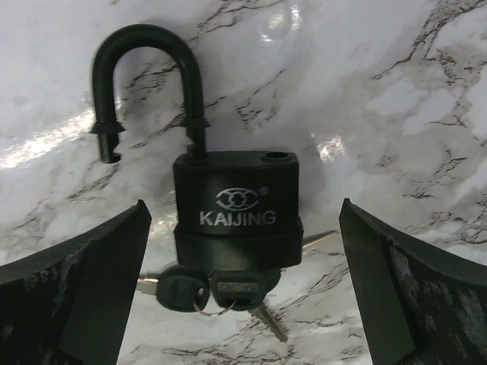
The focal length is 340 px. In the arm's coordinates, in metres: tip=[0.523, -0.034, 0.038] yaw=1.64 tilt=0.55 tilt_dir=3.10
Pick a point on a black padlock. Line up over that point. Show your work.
Black padlock: at (239, 224)
Going straight down, the gripper lands at: (243, 211)
Error right in the picture ≈ -0.002 m
Error up in the picture ≈ -0.001 m
Picture right, in the arm's axes = (cos(yaw), sin(yaw)) = (cos(1.64), sin(1.64)) = (-0.069, 0.998)
Picture up, in the arm's axes = (-sin(yaw), cos(yaw)) = (-0.998, -0.069)
Move = error right * picture right + error up * picture up = -0.002 * (-0.069, 0.998) + (-0.001) * (-0.998, -0.069) = (0.001, -0.002) m
Target = tip + move = (0.523, -0.034) + (0.001, -0.002) = (0.524, -0.036) m
Distance to move = sqrt(0.001^2 + (-0.002)^2) = 0.002 m
Already lined up (within 0.02 m)? 0.002 < 0.02, so yes
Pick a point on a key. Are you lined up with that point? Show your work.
Key: at (261, 313)
Going straight down, the gripper lands at: (243, 211)
Error right in the picture ≈ 0.008 m
Error up in the picture ≈ -0.072 m
Picture right, in the arm's axes = (cos(yaw), sin(yaw)) = (cos(1.64), sin(1.64)) = (-0.069, 0.998)
Picture up, in the arm's axes = (-sin(yaw), cos(yaw)) = (-0.998, -0.069)
Move = error right * picture right + error up * picture up = 0.008 * (-0.069, 0.998) + (-0.072) * (-0.998, -0.069) = (0.071, 0.013) m
Target = tip + move = (0.523, -0.034) + (0.071, 0.013) = (0.594, -0.021) m
Distance to move = sqrt(0.071^2 + 0.013^2) = 0.072 m
Lined up (within 0.02 m)? 0.072 >= 0.02, so no
